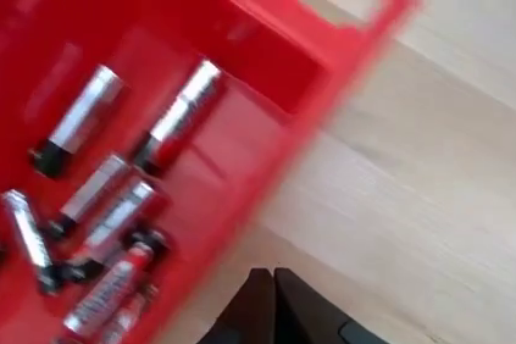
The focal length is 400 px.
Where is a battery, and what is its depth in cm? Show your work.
Position in the image: (81, 122)
Edges: (41, 171), (116, 74)
Apparent span = √((116 - 41)² + (171 - 74)²) = 123 px
True span ≈ 5.1 cm
Distance from the camera = focal length · true span / apparent span = 400 · 5.1 / 123 = 16.6 cm
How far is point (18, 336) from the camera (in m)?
0.170
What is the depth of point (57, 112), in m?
0.167
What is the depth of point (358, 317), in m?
0.164
